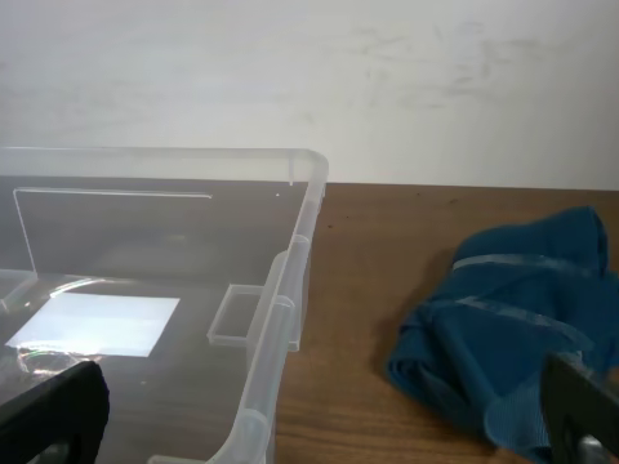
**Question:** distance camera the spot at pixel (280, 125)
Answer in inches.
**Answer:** 23.6 inches

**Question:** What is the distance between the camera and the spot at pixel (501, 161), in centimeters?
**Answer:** 59.1 centimeters

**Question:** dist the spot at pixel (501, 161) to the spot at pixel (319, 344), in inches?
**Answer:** 16.1 inches

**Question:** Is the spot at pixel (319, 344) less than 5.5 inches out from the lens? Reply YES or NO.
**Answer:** NO

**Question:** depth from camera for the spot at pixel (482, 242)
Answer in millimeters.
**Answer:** 365 millimeters

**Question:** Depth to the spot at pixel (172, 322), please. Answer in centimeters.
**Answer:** 36.4 centimeters

